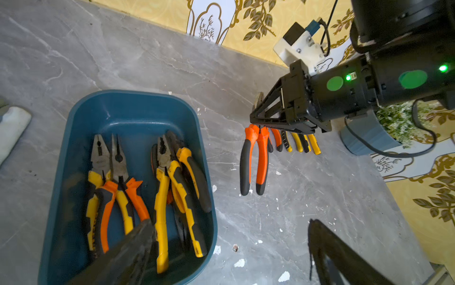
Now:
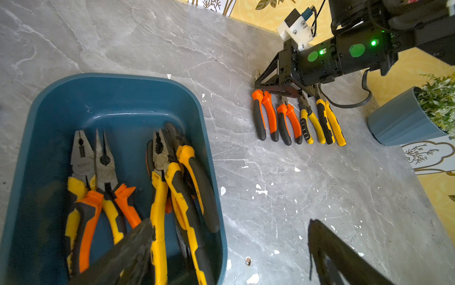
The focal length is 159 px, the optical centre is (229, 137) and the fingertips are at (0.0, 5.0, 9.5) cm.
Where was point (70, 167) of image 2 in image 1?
[91, 163]
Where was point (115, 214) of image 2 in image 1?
[125, 202]
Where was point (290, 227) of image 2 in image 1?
[272, 221]
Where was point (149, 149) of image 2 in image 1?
[154, 151]
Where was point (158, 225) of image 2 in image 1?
[161, 210]
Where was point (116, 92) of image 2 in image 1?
[129, 104]
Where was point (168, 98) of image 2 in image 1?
[169, 110]
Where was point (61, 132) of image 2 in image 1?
[84, 136]
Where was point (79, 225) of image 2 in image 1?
[99, 207]
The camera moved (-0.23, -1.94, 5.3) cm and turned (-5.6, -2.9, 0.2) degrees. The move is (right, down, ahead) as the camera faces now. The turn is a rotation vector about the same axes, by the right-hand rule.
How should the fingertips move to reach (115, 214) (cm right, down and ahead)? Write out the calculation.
Same point in image 1: (125, 202)
Lens distortion: small
With the camera's turn undone = (125, 202) rotated by (5.6, 2.9, -0.2) degrees = (140, 183)
Parallax in y = 183 − 214 = -31 px
Pixels from centre = 183 − 137 = 46 px
Depth = (focal length × move down − pixels from centre × move ahead) ÷ parallax = (159 × (-1.94) − 46 × 5.3) ÷ (-31) = (-308.46 − 243.8) ÷ (-31) = -552.26 ÷ (-31) = 17.8 cm
Right of the camera ≈ -12.8 cm
Down from the camera ≈ 8.1 cm
Offset = (right, down, depth) − fingertips = (-12.8, 8.1, 17.8) − (0.0, 5.0, 9.5) = (-12.8, 3.1, 8.3) cm
Would closing now pinch that exact spot? no
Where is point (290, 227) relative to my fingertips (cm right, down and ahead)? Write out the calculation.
Same point in image 1: (272, 221)
Lens distortion: small
With the camera's turn undone = (272, 221) rotated by (5.6, 2.9, -0.2) degrees = (279, 203)
Parallax in y = 203 − 227 = -24 px
Pixels from centre = 203 − 137 = 66 px
Depth = (focal length × move down − pixels from centre × move ahead) ÷ parallax = (159 × (-1.94) − 66 × 5.3) ÷ (-24) = (-308.46 − 349.8) ÷ (-24) = -658.26 ÷ (-24) = 27.4 cm
Right of the camera ≈ 10.5 cm
Down from the camera ≈ 14.5 cm
Offset = (right, down, depth) − fingertips = (10.5, 14.5, 27.4) − (0.0, 5.0, 9.5) = (10.5, 9.5, 17.9) cm
Would closing now pinch that exact spot? no
